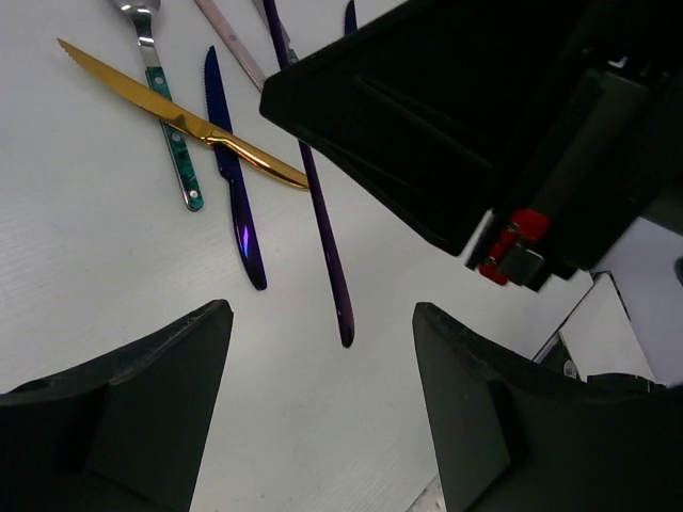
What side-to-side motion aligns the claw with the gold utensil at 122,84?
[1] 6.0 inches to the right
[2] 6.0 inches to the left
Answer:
2
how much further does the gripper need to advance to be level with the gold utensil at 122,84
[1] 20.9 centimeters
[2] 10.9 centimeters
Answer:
1
